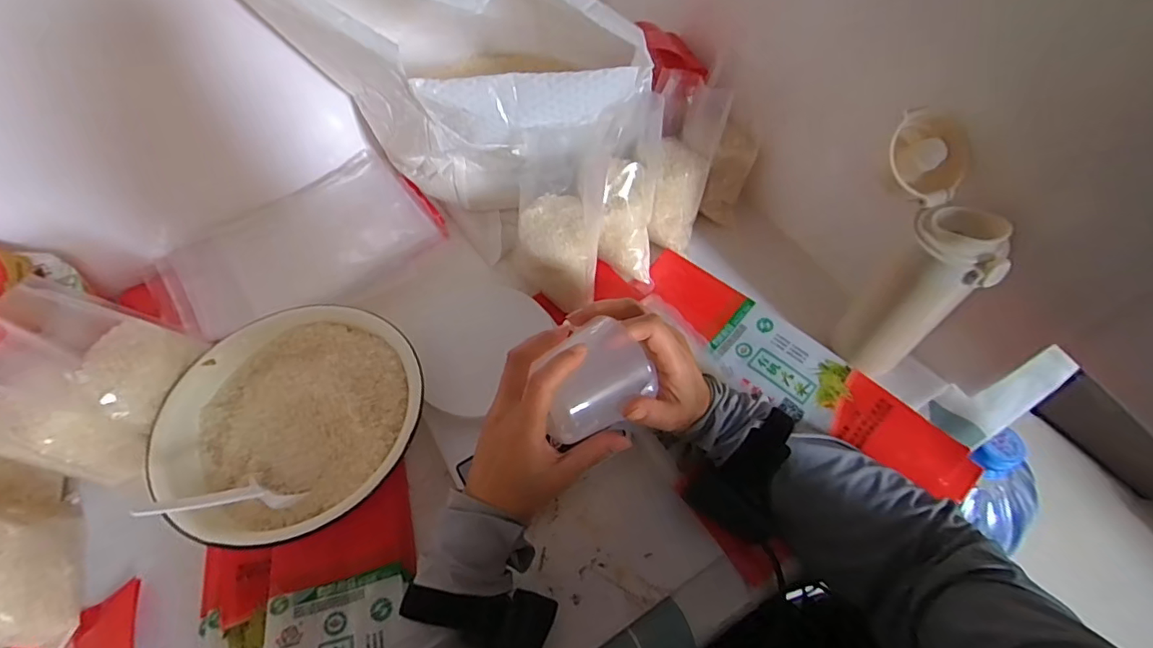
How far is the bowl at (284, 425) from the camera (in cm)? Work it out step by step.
Endpoints: (153, 424), (418, 422)
Real size ≈ 23.0 cm
Apparent size = sqrt((418 - 153)^2 + (424 - 422)^2) = 265 px
Focal length ≈ 530 px
Depth = focal length * real size / apparent size = 530 * 23.0 / 265 = 46.0 cm
